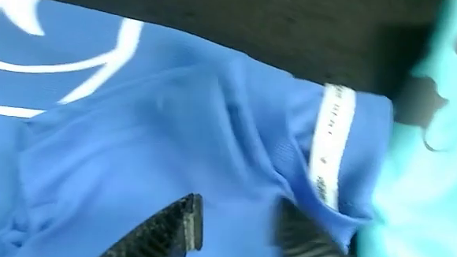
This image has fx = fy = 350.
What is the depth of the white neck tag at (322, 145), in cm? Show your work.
True span ≈ 1.4 cm
Edges: (311, 144), (344, 149)
Span in the image = √((344 − 311)² + (149 − 144)²) = 33 px
Depth = focal length × true span ÷ span in the image = 350 × 1.4 ÷ 33 = 14.8 cm
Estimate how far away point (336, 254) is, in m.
0.099
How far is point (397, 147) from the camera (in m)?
0.159
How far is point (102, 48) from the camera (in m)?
0.152
